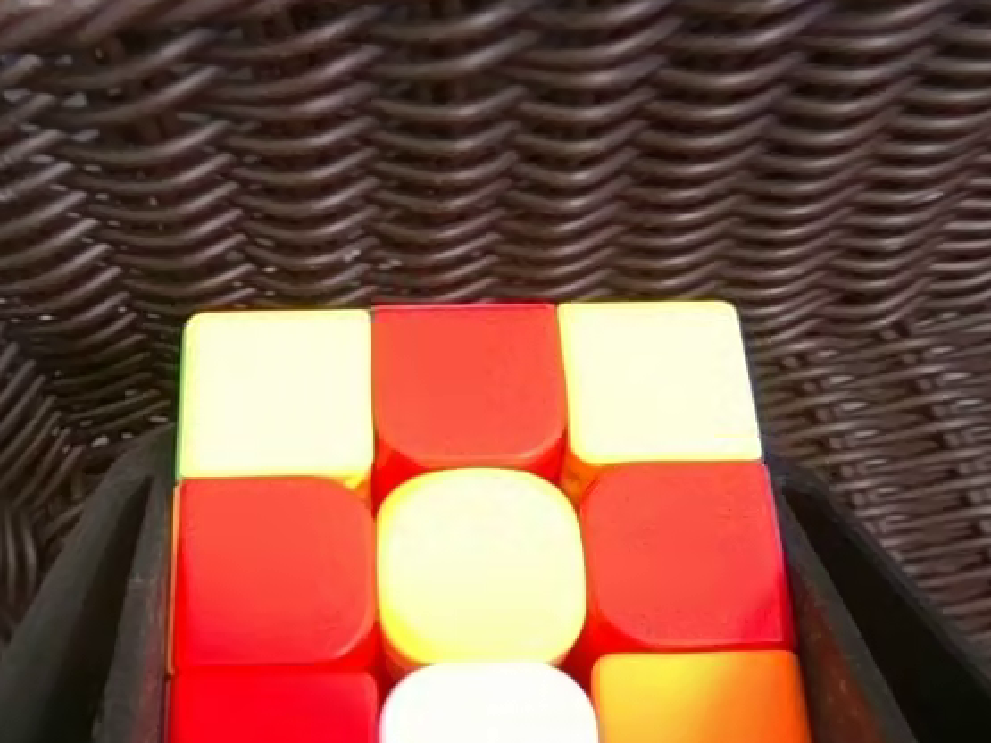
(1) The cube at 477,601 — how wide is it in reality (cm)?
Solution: 2.0
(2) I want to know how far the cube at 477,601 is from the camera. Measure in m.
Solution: 0.112
